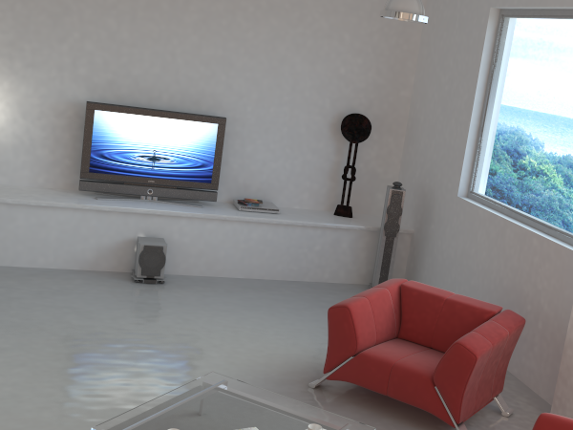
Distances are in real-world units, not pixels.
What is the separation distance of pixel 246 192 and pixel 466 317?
3638 mm

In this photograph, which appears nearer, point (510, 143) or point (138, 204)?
point (510, 143)

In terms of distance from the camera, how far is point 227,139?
896 centimetres

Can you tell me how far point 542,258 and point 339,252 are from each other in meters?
2.74

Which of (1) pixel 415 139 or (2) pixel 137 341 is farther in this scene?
(1) pixel 415 139

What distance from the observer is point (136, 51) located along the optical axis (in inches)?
336

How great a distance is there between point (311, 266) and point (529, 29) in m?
3.26

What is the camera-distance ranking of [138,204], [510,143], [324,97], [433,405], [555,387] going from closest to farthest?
[433,405], [555,387], [510,143], [138,204], [324,97]

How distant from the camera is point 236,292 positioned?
8186mm

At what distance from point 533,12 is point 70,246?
4755mm

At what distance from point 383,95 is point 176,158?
7.83 feet

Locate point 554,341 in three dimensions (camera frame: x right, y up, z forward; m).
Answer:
(2.06, -0.97, 6.37)

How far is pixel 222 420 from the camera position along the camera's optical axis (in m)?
4.78

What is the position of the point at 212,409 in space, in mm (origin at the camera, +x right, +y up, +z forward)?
(-422, -1116, 4908)

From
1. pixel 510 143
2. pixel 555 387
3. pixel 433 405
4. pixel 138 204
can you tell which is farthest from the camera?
pixel 138 204

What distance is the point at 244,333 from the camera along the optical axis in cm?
711

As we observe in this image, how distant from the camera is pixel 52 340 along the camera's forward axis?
6.43 m

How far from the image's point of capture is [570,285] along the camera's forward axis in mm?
6225

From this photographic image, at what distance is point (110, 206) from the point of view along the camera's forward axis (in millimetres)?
8169

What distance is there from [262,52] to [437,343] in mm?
3993

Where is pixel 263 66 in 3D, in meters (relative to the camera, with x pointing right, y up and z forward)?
(-0.24, 1.55, 8.88)

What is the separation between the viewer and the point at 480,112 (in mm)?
7971

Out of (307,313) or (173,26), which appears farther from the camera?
(173,26)
